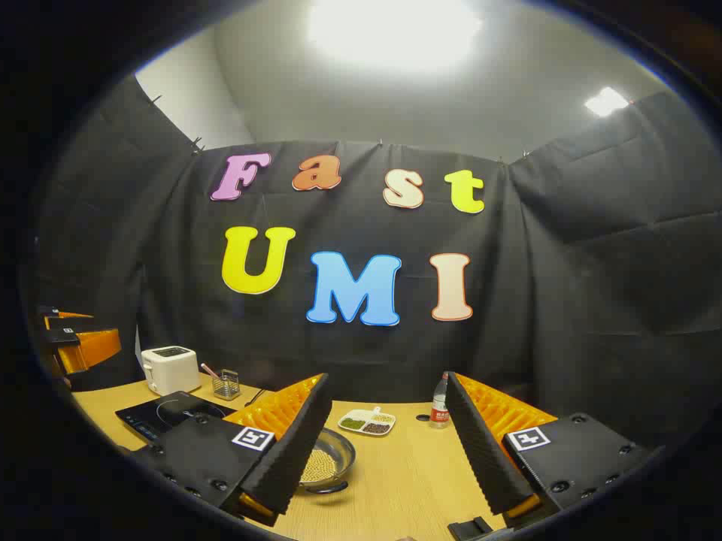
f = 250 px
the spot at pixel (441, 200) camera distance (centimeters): 102.6
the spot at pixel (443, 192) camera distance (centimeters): 103.8
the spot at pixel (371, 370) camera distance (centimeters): 85.1
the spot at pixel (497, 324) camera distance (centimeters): 82.2
